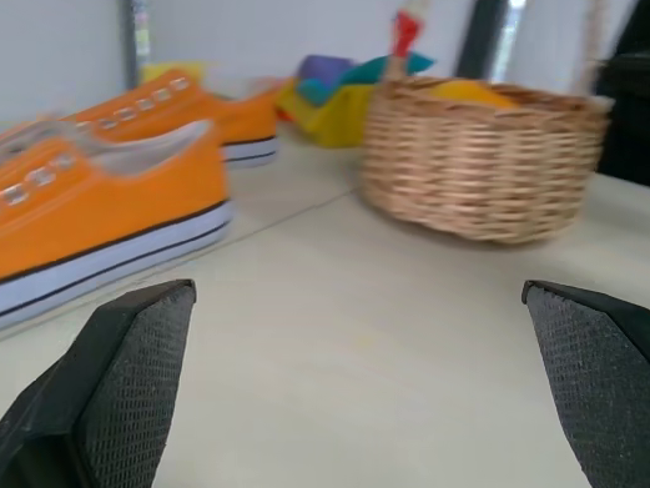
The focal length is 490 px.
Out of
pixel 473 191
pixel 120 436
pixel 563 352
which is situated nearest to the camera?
pixel 120 436

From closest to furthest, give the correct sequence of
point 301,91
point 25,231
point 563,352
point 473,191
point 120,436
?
1. point 120,436
2. point 563,352
3. point 25,231
4. point 473,191
5. point 301,91

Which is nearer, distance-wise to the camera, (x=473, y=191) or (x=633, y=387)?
(x=633, y=387)

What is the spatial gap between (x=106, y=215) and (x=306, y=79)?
1.212 ft

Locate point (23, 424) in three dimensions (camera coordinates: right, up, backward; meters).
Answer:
(-0.036, -0.022, -0.057)

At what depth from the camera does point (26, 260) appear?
0.805 feet

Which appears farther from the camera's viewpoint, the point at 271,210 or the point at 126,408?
the point at 271,210

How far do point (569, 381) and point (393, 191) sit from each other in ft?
1.072

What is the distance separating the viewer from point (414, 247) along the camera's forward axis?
37.8cm

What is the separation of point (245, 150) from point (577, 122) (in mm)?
292

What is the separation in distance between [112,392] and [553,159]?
0.365 metres

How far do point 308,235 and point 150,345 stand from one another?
0.978ft

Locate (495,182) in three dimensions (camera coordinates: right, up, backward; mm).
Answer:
(126, 45, -368)

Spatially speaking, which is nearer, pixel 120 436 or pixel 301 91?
pixel 120 436

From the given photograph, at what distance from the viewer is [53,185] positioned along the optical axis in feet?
0.842

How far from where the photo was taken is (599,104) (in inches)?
14.55

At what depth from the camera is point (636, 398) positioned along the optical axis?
0.224 feet

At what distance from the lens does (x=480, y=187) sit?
1.218 ft

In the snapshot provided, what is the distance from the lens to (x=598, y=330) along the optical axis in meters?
0.079

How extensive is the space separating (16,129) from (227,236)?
14.5 cm

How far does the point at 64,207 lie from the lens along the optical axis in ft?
0.858

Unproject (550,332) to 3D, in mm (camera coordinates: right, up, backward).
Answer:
(43, -17, -95)

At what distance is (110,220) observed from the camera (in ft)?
0.922
